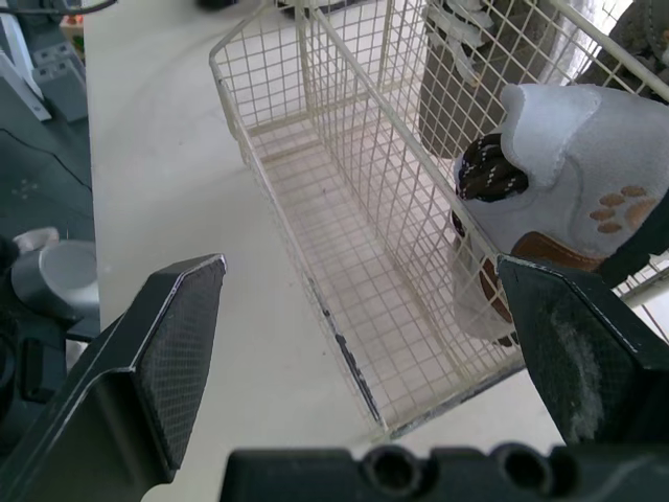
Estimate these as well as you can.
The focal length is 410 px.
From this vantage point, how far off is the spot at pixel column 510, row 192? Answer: Approximately 0.144 metres.
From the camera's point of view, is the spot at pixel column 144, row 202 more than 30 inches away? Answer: No.
